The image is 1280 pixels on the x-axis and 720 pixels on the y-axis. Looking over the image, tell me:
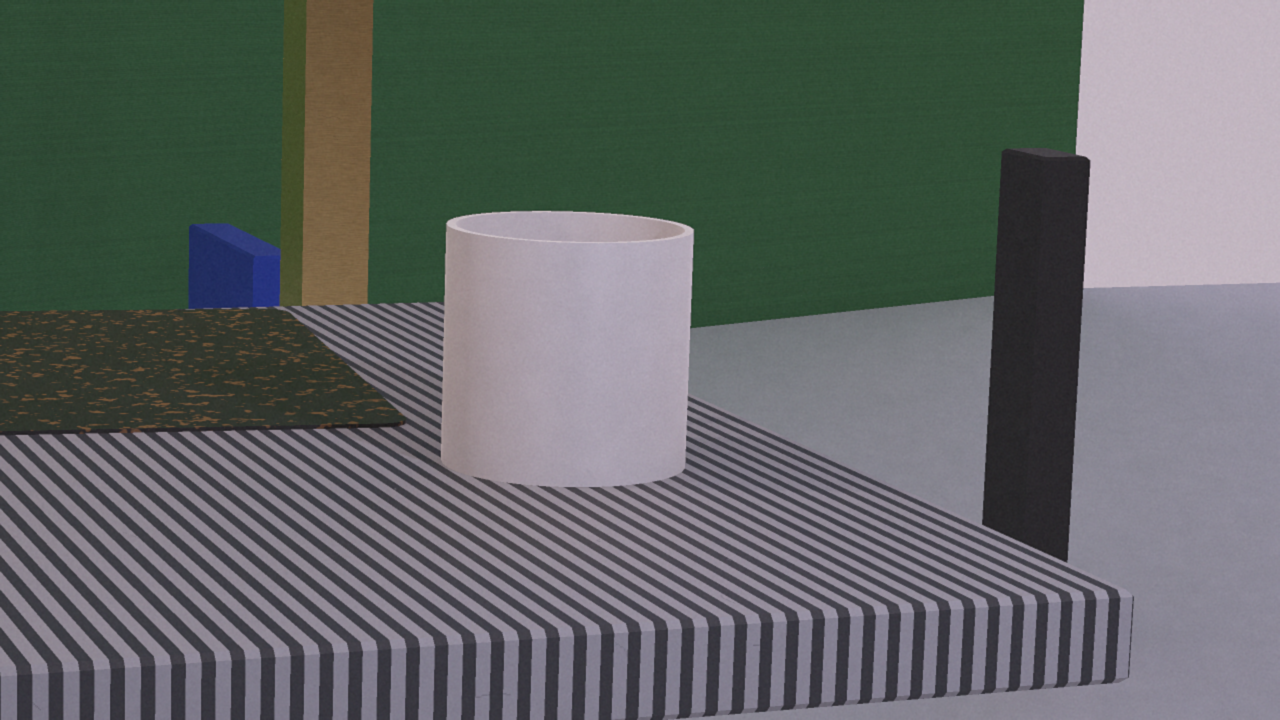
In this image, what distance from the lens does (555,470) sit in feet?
3.444

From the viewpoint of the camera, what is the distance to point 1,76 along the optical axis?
484.3cm

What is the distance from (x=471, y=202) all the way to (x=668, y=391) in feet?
14.585

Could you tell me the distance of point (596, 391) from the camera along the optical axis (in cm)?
104.7

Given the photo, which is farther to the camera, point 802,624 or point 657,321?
point 657,321

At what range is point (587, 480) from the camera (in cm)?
105.1

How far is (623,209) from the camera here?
18.787 ft

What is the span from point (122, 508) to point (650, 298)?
18.7 cm

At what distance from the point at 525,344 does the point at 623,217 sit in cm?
8.8

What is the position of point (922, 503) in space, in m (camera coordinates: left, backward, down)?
(-0.093, -1.044, 0.047)

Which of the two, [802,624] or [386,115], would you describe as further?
[386,115]

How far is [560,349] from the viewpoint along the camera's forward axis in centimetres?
104.3

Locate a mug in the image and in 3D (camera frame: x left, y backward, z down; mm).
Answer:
(566,348), at (24, -1043, -4)

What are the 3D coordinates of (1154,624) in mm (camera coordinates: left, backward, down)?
(-612, -3775, 315)

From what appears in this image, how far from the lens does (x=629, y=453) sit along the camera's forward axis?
3.462ft

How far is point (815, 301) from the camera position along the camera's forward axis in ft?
19.974

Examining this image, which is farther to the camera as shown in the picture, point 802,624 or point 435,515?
point 435,515

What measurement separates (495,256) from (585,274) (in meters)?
0.031
